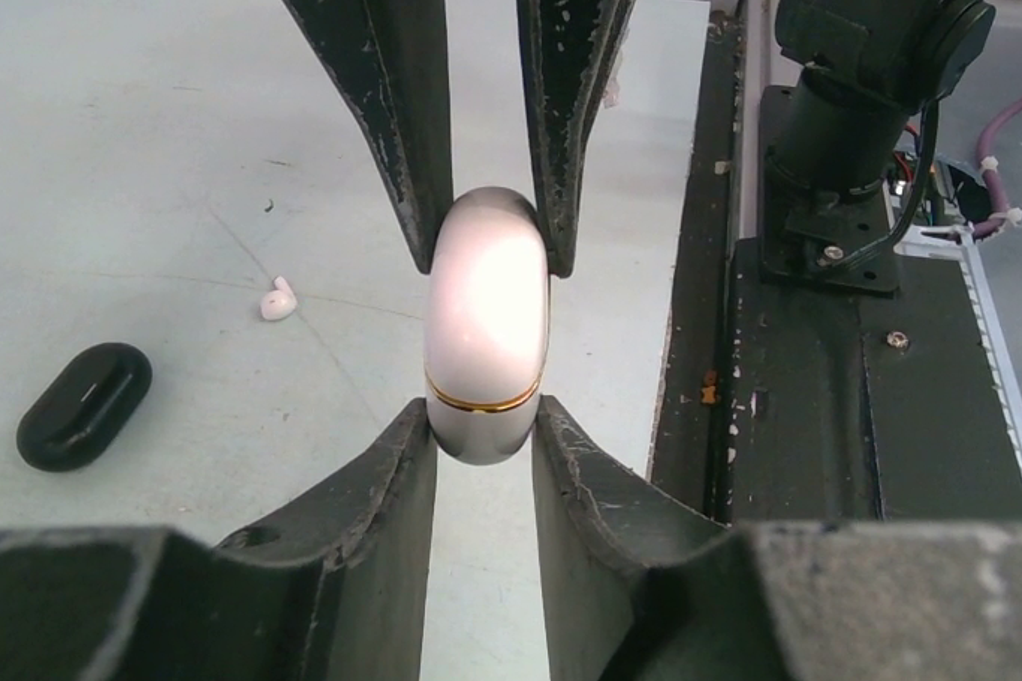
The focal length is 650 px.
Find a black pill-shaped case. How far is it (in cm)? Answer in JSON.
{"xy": [72, 422], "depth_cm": 27.9}
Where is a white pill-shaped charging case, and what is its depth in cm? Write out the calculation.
Position in the image: (491, 280)
Edge pixels: (487, 187), (487, 463)
Apparent size = 463 - 187 = 276 px
True size ≈ 5.3 cm
Depth = focal length * true size / apparent size = 650 * 5.3 / 276 = 12.5 cm
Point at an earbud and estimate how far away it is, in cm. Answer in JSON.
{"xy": [280, 303], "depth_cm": 33.9}
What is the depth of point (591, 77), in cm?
9.9
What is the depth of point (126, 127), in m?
0.468
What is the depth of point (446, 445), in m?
0.122
